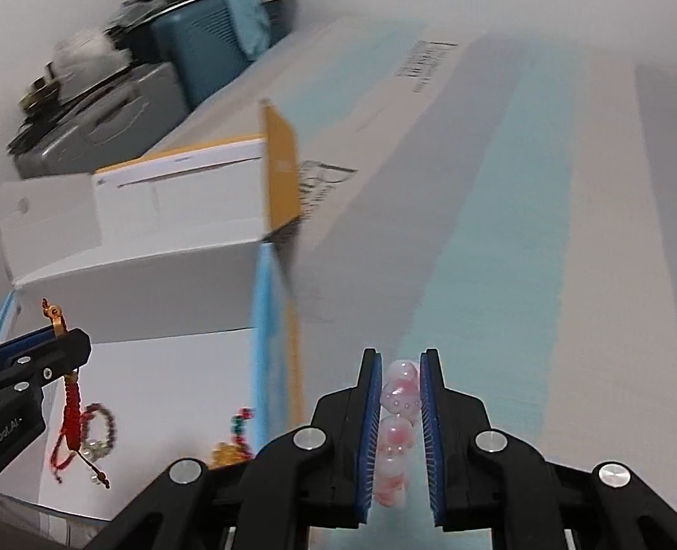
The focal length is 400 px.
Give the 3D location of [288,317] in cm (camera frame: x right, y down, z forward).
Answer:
(-4.8, 4.1, 38.2)

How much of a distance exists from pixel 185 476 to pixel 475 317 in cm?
36.8

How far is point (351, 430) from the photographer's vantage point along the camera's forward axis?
8.1cm

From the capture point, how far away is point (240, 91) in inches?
35.26

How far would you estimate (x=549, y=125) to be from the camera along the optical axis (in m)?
0.64

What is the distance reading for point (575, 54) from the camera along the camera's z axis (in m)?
0.80

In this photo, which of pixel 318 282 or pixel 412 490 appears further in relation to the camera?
pixel 318 282

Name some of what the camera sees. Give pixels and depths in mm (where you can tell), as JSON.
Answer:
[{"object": "dark beaded bracelet", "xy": [99, 426]}, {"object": "striped bed", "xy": [524, 180], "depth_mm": 540}, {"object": "pink bead bracelet", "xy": [397, 433]}]

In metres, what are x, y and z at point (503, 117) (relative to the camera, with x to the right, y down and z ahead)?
(0.305, -0.303, 0.671)

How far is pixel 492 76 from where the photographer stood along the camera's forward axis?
779 mm

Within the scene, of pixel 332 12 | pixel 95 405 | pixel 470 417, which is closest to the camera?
pixel 470 417

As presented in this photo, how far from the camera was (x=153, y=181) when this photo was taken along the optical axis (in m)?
0.55

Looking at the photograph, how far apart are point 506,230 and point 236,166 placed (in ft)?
1.25

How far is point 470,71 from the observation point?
0.80 metres

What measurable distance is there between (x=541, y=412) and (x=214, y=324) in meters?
0.34

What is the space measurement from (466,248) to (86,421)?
49.7 centimetres

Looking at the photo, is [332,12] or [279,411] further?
[332,12]

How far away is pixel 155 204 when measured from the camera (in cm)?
56.2
